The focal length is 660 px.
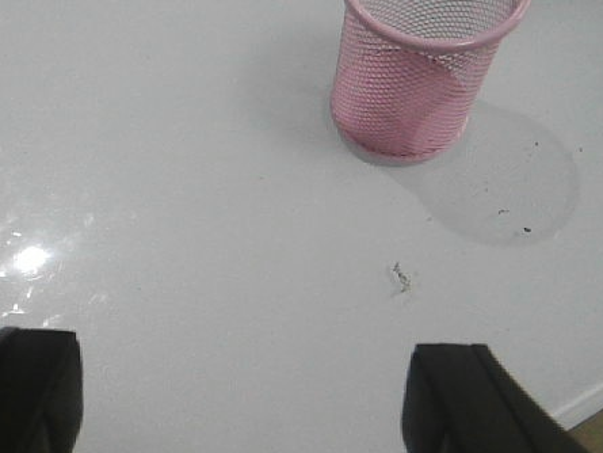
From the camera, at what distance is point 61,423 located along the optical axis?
0.098m

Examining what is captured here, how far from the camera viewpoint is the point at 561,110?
0.411m

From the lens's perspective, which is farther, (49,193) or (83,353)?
(49,193)

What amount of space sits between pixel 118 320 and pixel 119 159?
10.0 cm

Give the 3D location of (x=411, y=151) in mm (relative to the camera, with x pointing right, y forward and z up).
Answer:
(61, 380, 42)

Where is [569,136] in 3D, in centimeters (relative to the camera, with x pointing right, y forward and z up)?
(15.5, 40.2, 5.2)

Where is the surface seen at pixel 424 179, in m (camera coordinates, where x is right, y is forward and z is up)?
(0.070, 0.384, 0.027)

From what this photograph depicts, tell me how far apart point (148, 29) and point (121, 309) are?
0.195 meters

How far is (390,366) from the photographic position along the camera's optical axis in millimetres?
333

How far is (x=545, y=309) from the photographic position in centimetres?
35.1

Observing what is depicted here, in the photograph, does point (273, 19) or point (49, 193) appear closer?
point (49, 193)

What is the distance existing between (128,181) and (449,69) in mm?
185

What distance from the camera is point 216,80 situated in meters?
0.413

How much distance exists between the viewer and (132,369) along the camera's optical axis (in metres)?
0.326

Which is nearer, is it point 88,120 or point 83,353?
point 83,353

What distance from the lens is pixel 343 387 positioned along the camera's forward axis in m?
0.328

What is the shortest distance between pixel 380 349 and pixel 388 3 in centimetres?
18.4

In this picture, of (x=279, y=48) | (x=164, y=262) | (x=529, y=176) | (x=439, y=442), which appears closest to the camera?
(x=439, y=442)

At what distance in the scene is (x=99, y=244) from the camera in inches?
14.07

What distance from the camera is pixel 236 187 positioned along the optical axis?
37.8 centimetres

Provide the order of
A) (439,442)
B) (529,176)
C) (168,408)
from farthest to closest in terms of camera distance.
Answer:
(529,176), (168,408), (439,442)

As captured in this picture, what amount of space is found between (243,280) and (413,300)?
90 mm

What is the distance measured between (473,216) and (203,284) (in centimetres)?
15.3
